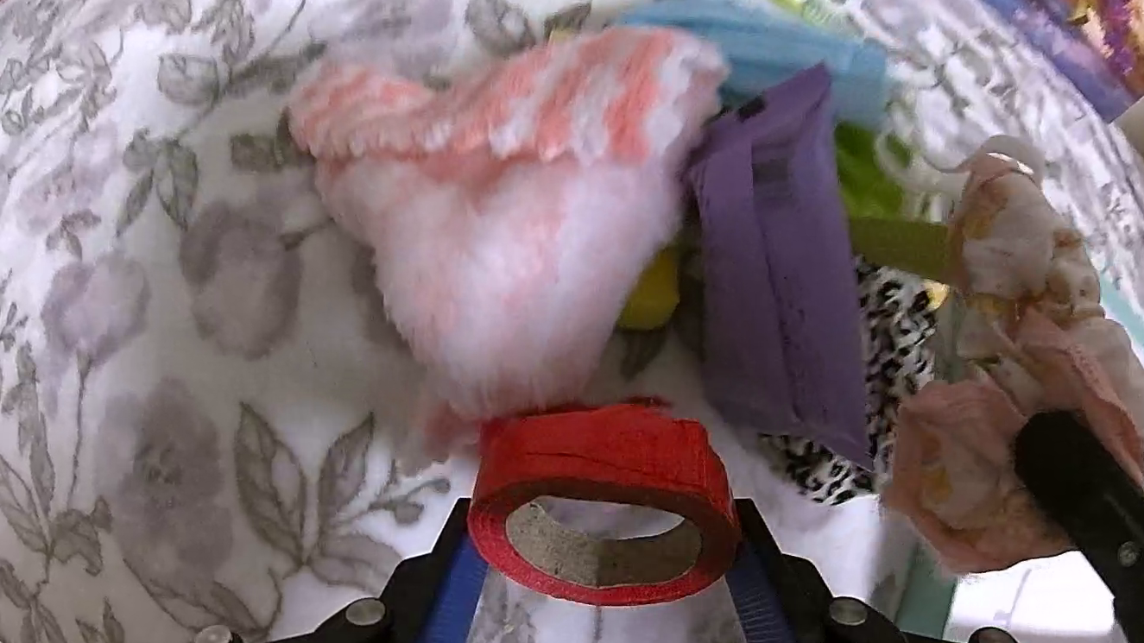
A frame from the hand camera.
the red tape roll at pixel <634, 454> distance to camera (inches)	4
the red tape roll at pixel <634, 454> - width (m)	0.05
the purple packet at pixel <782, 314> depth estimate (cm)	13
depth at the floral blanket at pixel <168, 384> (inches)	6
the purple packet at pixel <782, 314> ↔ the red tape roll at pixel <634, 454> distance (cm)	6
